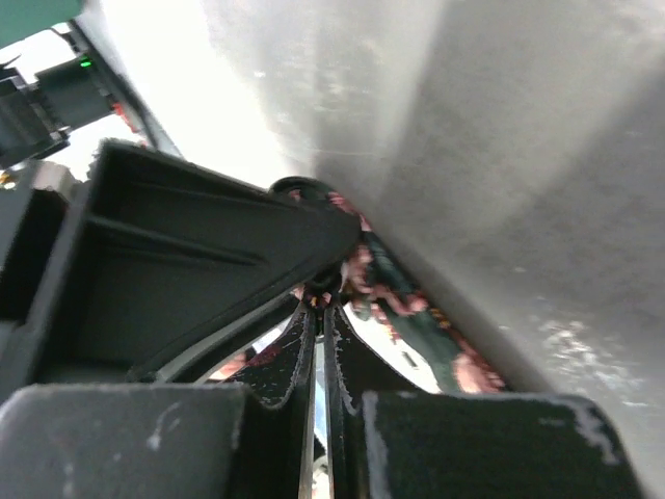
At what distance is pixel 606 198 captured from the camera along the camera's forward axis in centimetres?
6.4

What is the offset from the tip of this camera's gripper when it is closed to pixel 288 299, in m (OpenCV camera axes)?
(-0.012, -0.004, -0.006)

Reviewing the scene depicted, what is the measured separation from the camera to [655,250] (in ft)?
0.203

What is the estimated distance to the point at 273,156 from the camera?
17.3 centimetres

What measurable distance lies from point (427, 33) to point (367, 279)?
8.0 centimetres

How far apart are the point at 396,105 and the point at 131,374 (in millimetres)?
91

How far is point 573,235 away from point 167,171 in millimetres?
105

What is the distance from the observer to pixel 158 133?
1.258 feet

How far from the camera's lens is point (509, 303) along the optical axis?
0.321ft

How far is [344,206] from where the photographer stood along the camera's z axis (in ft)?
0.447

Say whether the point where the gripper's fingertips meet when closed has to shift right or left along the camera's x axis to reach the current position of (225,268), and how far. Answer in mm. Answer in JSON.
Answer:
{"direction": "left", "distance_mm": 27}

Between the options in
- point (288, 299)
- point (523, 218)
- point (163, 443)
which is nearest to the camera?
point (163, 443)

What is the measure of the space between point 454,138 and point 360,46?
0.101ft

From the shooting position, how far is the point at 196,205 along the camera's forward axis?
0.123 meters

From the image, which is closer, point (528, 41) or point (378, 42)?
point (528, 41)

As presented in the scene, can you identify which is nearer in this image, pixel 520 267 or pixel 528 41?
pixel 528 41

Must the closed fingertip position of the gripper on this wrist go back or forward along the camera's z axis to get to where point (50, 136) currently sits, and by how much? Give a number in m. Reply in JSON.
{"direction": "forward", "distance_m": 0.262}

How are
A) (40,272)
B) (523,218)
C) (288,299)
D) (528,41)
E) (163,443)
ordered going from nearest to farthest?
(163,443) → (528,41) → (523,218) → (40,272) → (288,299)

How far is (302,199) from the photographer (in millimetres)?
134

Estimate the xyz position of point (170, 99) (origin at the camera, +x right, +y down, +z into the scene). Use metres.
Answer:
(-0.109, -0.104, 0.274)

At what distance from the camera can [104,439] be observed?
0.032 meters

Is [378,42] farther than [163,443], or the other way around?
[378,42]

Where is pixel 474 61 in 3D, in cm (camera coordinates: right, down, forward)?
(2.4, -3.3, 6.9)

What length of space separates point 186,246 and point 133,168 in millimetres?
29

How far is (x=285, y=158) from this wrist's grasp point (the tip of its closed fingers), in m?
0.062

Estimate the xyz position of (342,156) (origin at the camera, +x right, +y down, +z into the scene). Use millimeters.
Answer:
(3, -30, 125)

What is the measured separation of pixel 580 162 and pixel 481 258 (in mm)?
37
